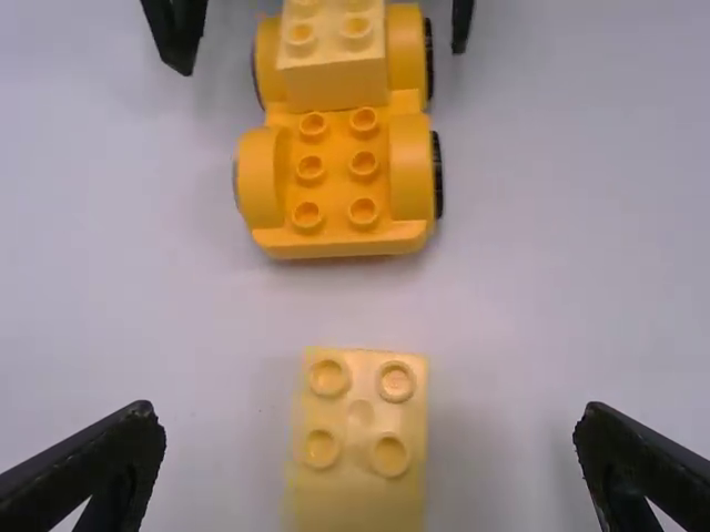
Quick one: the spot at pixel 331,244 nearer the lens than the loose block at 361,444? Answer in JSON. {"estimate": false}
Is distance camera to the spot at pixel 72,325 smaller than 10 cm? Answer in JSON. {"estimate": false}
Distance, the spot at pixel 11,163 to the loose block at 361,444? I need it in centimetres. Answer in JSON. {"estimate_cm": 18.6}
